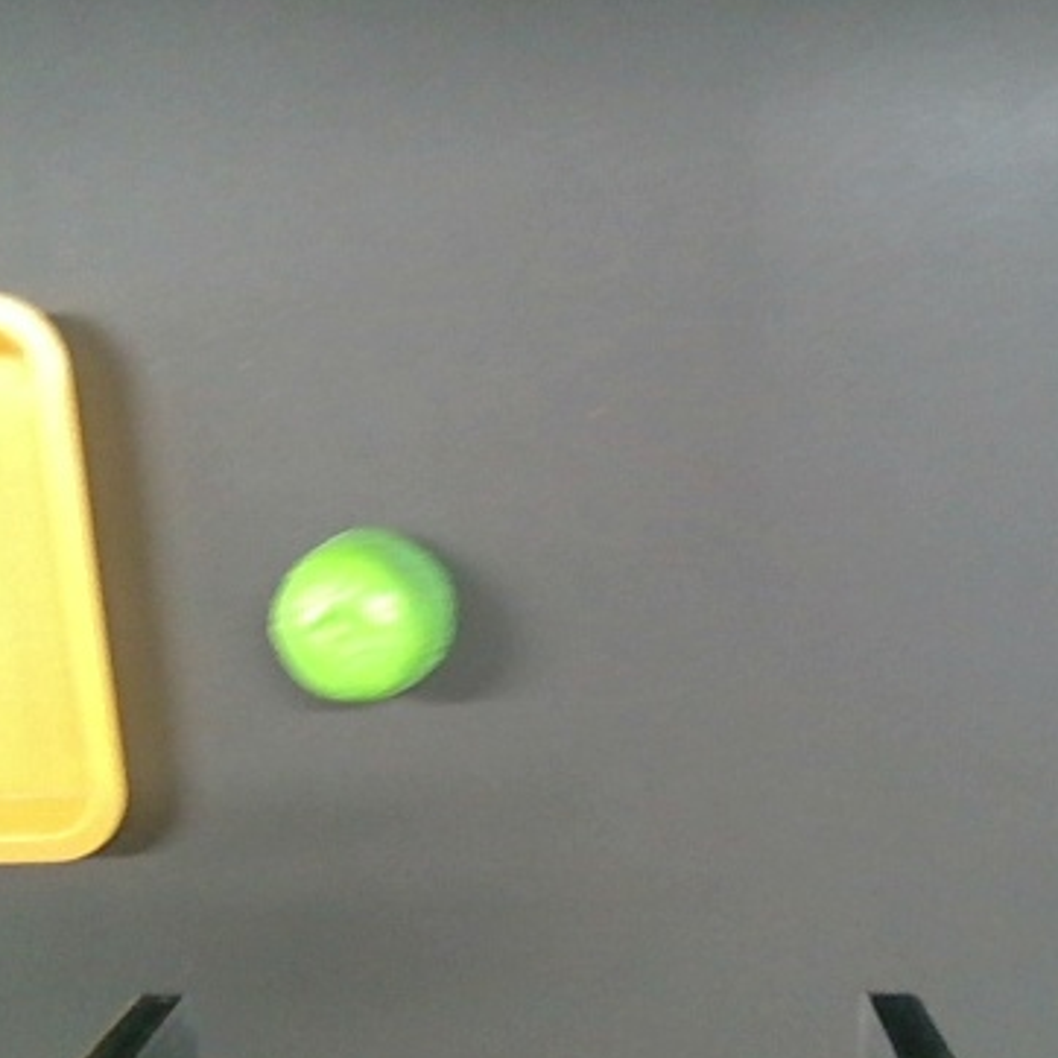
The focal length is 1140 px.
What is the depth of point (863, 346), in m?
0.50
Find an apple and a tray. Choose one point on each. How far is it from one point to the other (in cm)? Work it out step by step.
Apple: at (363, 615), depth ≈ 47.3 cm
Tray: at (92, 603), depth ≈ 51.9 cm
Difference across the image ≈ 13.5 cm
Depth difference = 51.9 - 47.3 = 4.6 cm
Total distance = √(difference across the image² + depth difference²) = √(13.5² + 4.6²) = 14.3 cm
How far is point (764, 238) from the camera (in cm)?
49.5
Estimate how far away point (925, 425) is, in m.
0.50
